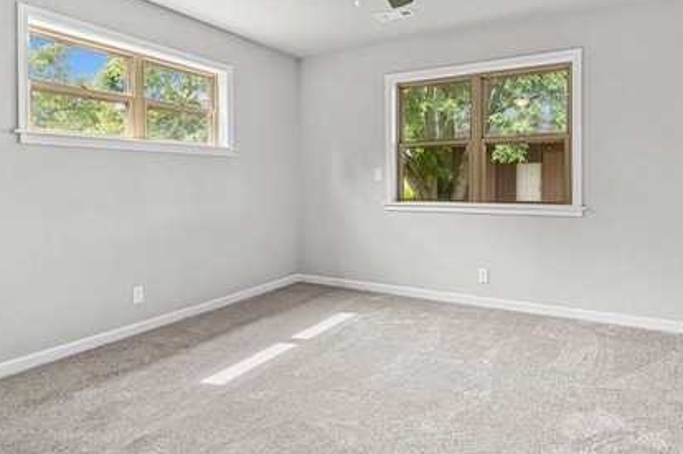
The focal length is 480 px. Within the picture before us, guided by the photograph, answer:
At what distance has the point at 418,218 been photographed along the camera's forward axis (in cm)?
477

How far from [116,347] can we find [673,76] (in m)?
4.51

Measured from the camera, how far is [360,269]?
5.16m

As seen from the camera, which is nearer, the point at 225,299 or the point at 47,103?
the point at 47,103

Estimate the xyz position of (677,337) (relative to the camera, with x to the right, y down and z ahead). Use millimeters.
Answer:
(2440, 790, 3578)

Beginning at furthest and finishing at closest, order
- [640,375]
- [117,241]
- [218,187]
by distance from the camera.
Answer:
[218,187]
[117,241]
[640,375]

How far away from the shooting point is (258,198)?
192 inches

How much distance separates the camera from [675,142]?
3.58 metres

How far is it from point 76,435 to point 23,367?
1045 millimetres

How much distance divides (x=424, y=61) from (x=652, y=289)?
275 centimetres

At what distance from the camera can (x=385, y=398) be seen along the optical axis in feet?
8.71

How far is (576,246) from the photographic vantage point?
404 centimetres

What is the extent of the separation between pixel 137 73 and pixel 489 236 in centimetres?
328

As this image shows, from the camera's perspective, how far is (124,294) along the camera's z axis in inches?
144

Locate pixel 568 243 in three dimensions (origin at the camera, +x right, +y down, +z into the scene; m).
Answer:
(1.90, 0.13, 4.07)

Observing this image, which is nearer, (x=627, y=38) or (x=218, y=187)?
(x=627, y=38)

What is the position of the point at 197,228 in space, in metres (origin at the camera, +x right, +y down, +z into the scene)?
(-1.25, 0.00, 4.21)

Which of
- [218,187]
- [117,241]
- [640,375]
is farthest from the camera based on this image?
[218,187]

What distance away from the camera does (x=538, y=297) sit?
13.9ft

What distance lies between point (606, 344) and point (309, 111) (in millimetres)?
3569

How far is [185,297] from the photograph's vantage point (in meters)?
4.15

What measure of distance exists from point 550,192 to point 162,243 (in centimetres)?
330

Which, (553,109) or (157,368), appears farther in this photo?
(553,109)
